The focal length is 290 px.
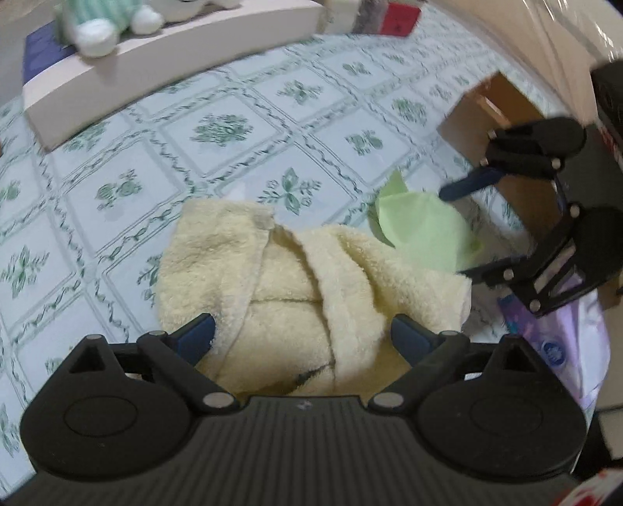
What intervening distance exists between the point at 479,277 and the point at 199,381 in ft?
0.577

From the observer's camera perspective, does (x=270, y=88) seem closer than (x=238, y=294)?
No

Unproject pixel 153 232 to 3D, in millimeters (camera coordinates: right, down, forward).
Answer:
(-102, -10, 177)

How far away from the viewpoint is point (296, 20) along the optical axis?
10.83 inches

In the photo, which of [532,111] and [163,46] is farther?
[532,111]

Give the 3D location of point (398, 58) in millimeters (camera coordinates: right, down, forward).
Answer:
(142, -287, 358)

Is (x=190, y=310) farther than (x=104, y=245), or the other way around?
(x=104, y=245)

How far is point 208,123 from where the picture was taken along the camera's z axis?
224 mm

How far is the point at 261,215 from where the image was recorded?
0.150m

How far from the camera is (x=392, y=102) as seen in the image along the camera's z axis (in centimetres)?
29.4

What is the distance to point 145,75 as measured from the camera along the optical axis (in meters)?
0.205

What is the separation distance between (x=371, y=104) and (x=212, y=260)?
245mm

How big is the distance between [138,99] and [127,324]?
210 millimetres

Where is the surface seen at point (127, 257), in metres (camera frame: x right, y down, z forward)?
(-0.117, 0.007, 0.165)

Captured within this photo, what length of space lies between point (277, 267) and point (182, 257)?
4.9cm

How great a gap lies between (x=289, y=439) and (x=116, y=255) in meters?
0.170

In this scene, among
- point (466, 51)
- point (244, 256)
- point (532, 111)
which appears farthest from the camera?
point (466, 51)

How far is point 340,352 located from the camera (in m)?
0.131

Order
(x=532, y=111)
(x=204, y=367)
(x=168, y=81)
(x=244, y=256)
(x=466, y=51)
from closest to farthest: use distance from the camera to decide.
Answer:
1. (x=204, y=367)
2. (x=244, y=256)
3. (x=168, y=81)
4. (x=532, y=111)
5. (x=466, y=51)

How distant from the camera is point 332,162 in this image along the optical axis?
0.234 metres

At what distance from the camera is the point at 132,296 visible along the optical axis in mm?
156

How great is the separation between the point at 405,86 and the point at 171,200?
313mm

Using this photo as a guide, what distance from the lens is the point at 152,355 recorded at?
0.247 feet
